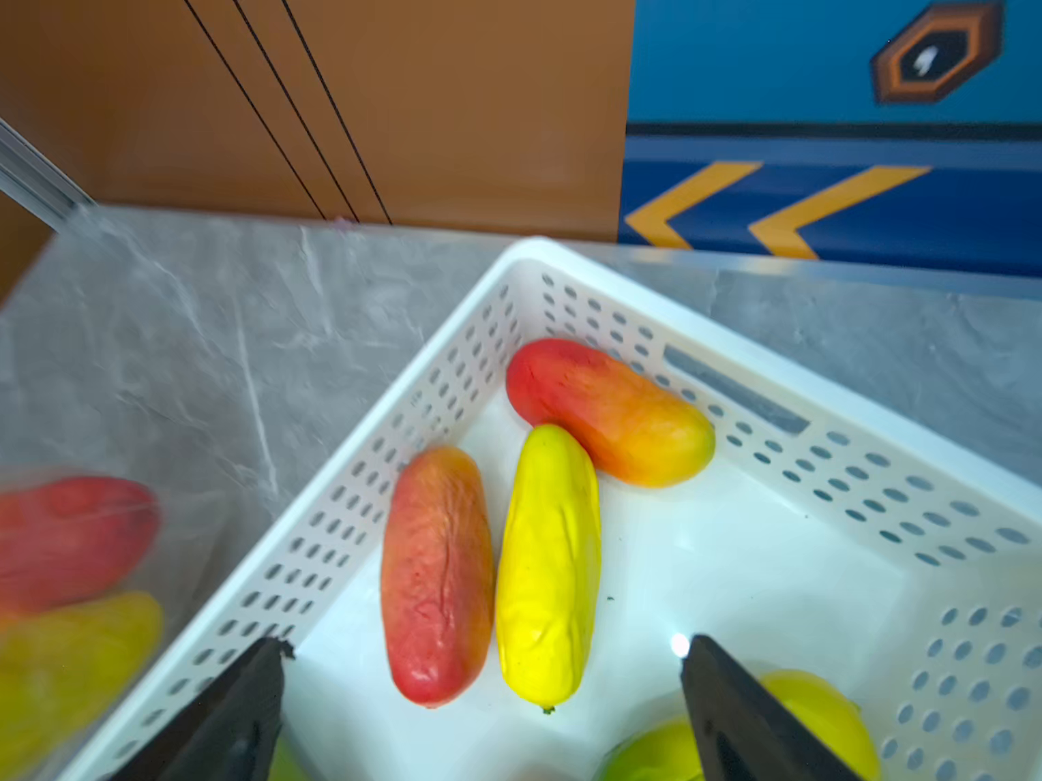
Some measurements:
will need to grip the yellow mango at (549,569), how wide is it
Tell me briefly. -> Maybe 4.9cm.
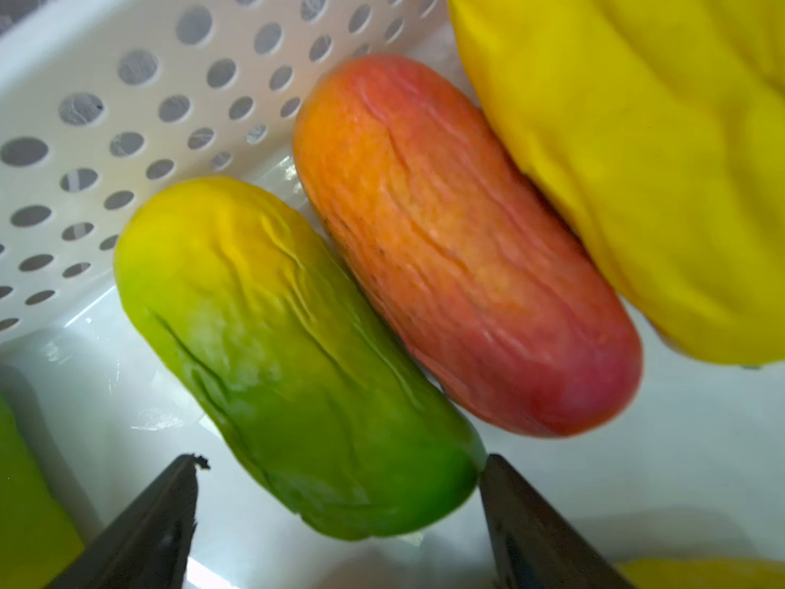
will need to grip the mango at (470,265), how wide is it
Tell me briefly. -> Maybe 4.8cm.
